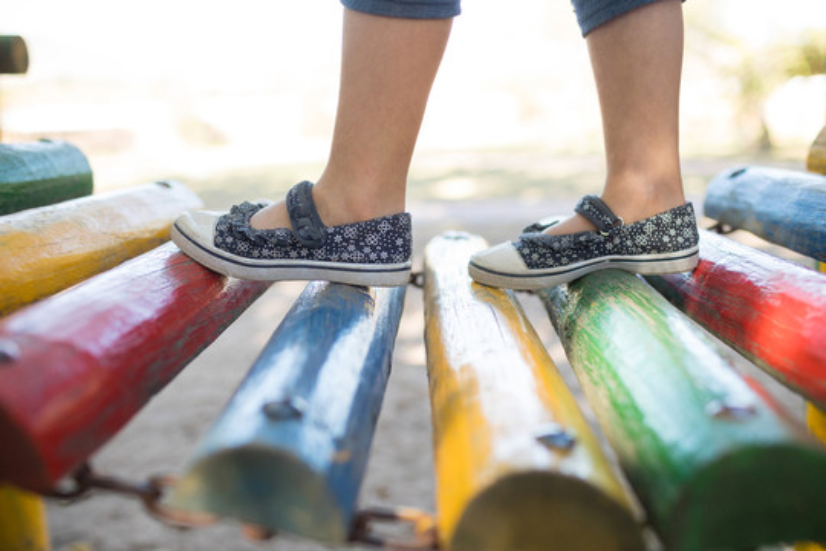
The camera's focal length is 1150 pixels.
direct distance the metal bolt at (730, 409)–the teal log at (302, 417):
10 inches
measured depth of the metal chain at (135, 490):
27 inches
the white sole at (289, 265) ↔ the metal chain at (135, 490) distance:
12 inches
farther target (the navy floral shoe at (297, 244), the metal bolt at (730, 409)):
The navy floral shoe
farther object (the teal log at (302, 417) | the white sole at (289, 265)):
The white sole
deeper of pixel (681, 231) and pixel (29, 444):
Pixel (681, 231)
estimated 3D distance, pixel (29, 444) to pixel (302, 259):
13 inches
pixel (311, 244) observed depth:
37 inches
